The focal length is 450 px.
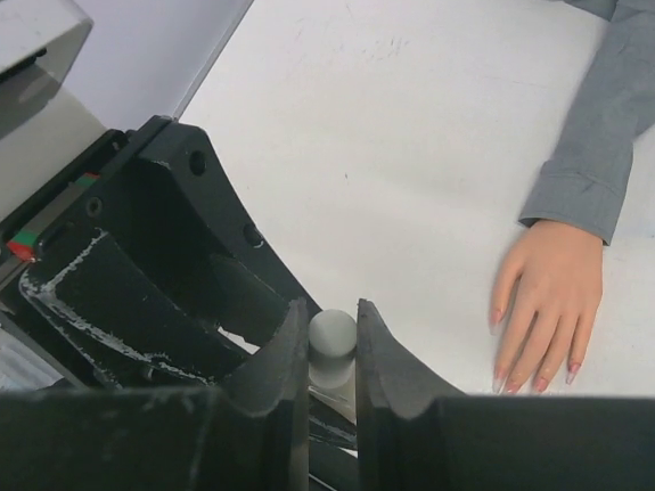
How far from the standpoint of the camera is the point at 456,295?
0.438 m

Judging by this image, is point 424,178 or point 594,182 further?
point 424,178

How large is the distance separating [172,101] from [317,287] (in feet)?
1.489

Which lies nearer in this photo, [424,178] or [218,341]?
[218,341]

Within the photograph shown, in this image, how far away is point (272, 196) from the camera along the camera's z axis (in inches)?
21.96

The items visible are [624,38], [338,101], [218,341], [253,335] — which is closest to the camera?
[218,341]

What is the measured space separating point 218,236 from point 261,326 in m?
0.051

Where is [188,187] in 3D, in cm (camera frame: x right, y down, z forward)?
(-4.1, -1.7, 13.4)

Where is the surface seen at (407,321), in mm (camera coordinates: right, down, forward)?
(80, 77, 444)

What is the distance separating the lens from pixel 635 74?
40.7 cm

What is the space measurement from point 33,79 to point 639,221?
477 millimetres

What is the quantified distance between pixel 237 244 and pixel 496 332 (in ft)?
1.095

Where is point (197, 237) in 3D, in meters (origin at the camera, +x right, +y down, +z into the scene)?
(-0.044, -0.003, 0.150)

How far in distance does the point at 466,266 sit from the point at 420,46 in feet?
1.006

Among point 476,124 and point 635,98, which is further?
point 476,124

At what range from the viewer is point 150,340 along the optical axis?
12.0 cm

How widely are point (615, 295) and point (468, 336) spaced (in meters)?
0.137

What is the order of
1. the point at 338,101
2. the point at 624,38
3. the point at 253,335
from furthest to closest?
the point at 338,101
the point at 624,38
the point at 253,335

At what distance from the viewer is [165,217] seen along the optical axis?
0.470 feet

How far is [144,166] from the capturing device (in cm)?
13.1

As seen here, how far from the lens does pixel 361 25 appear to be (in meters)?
0.622

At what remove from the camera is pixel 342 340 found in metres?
0.129

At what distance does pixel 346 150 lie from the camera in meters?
0.548
